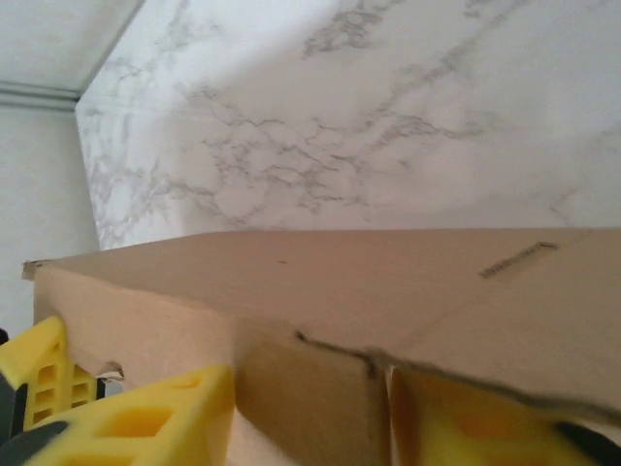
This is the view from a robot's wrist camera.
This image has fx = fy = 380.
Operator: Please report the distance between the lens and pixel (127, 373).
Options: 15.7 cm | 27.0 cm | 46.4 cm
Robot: 15.7 cm
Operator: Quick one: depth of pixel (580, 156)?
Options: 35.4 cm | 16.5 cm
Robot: 16.5 cm
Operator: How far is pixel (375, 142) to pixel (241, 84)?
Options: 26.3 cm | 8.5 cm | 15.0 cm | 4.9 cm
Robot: 15.0 cm
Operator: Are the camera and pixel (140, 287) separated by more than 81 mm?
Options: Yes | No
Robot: Yes
